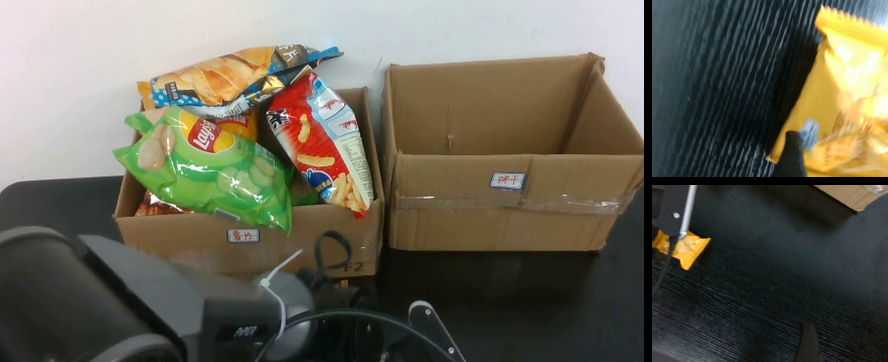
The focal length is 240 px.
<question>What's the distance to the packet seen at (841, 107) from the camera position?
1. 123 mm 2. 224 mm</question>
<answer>1</answer>
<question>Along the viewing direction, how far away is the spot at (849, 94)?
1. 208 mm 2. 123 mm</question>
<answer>2</answer>
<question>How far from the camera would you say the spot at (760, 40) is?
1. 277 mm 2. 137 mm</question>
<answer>2</answer>
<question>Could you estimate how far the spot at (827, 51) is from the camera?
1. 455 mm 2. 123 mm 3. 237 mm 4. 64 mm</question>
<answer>2</answer>
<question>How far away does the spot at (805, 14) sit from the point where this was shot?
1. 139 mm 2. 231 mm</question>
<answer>1</answer>
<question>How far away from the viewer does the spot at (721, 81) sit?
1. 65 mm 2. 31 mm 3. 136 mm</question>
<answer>3</answer>
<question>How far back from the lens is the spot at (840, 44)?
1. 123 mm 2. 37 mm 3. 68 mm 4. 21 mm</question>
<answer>1</answer>
